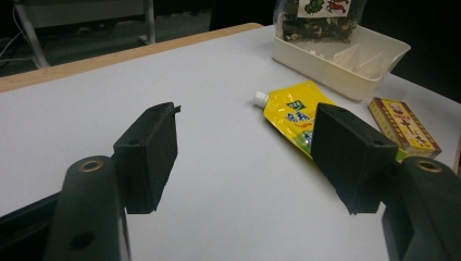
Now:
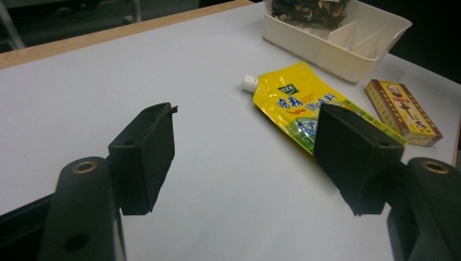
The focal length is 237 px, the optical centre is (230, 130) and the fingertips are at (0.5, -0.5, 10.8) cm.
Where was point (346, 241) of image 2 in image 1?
[347, 245]
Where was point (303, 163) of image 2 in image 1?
[310, 172]
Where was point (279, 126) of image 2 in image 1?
[288, 138]
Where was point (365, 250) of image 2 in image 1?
[365, 253]
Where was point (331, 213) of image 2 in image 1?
[334, 218]
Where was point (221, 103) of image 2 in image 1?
[234, 116]
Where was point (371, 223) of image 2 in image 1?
[371, 229]
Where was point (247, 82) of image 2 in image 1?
[258, 97]
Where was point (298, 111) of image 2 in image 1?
[305, 125]
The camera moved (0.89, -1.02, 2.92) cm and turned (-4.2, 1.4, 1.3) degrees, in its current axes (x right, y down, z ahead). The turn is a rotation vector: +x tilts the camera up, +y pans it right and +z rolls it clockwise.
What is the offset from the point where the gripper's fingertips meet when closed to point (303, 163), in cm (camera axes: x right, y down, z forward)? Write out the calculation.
Match in image 1: (310, 172)
Lens distortion: small
With the camera's turn undone = (310, 172) rotated by (4.2, -1.4, -1.3) degrees = (304, 152)
Shift in y = 152 - 163 = -11 px
Pixels from centre = 152 - 130 = 22 px
Depth = (focal length * move down - pixels from centre * move ahead) / shift = (237 * (-1.02) - 22 * 2.92) / (-11) = (-241.74 - 64.24) / (-11) = -305.98 / (-11) = 27.8 cm
Right of the camera = (x - centre x) * depth / focal length = (303 - 230) * 27.8 / 237 = 8.6 cm
Down from the camera = (y - centre y) * depth / focal length = (163 - 130) * 27.8 / 237 = 3.9 cm
Offset = (right, down, depth) - fingertips = (8.6, 3.9, 27.8) - (0.5, -0.5, 10.8) = (8.1, 4.4, 17.0) cm
Between the fingers? no
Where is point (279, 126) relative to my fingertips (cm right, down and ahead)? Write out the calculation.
Match in image 1: (288, 138)
Lens distortion: small
With the camera's turn undone = (288, 138) rotated by (4.2, -1.4, -1.3) degrees = (282, 119)
Shift in y = 119 - 126 = -7 px, too small to triangulate
Depth by eye ≈ 29.3 cm
Right of the camera = (x - centre x) * depth / focal length = (279 - 230) * 29.3 / 237 = 6.1 cm
Down from the camera = (y - centre y) * depth / focal length = (126 - 130) * 29.3 / 237 = -0.5 cm
Offset = (right, down, depth) - fingertips = (6.1, -0.5, 29.3) - (0.5, -0.5, 10.8) = (5.6, 0.0, 18.5) cm
Between the fingers? no
